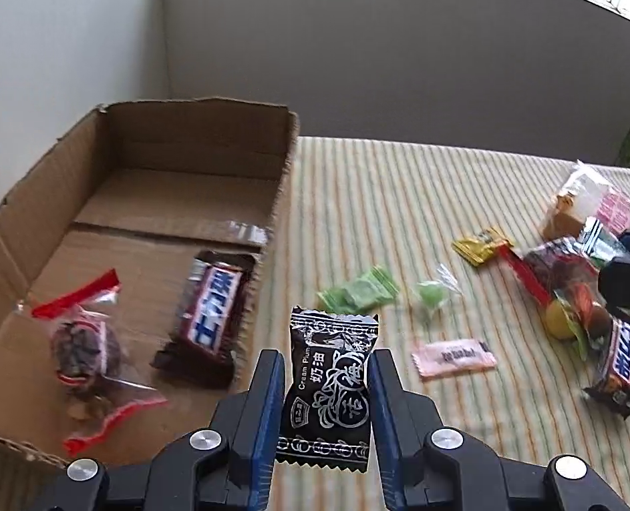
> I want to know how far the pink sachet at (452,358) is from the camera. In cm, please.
21.0 cm
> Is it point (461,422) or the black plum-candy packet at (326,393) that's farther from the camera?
point (461,422)
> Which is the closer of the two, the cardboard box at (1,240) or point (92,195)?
the cardboard box at (1,240)
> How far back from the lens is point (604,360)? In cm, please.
19.4 cm
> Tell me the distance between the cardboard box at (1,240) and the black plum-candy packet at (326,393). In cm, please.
21.2 cm
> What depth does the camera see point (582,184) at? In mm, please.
289 mm
